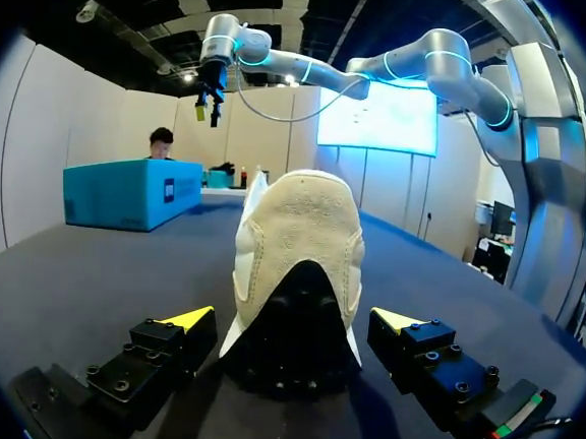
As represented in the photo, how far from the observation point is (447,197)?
7.018 ft

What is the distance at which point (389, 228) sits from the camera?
1.964 ft

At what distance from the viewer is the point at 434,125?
4.195 feet

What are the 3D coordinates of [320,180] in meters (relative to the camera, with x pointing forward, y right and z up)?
(0.092, 0.012, 0.017)

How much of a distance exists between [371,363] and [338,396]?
0.041 metres

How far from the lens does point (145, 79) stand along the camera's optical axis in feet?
10.754

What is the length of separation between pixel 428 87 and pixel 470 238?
2829 mm

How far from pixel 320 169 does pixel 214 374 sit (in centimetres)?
222.6

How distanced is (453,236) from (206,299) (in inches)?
116.54

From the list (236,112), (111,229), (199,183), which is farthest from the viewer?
(236,112)

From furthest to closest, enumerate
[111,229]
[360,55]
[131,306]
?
1. [360,55]
2. [111,229]
3. [131,306]

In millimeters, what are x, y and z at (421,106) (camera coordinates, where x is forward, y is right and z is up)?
(1304, 1008, 910)

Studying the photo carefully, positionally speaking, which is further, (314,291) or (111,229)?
(111,229)

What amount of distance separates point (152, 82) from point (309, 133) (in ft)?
14.371

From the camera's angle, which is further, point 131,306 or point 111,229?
point 111,229

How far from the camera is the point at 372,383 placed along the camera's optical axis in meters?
0.104

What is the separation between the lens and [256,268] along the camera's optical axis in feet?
0.310

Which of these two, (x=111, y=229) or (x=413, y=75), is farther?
(x=413, y=75)

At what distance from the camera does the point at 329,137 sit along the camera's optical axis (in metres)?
1.824

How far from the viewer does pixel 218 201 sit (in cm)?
76.5

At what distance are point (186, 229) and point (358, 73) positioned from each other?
0.733 metres

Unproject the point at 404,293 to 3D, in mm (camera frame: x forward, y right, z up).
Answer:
(228, 137, -89)

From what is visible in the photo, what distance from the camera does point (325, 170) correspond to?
220.8cm
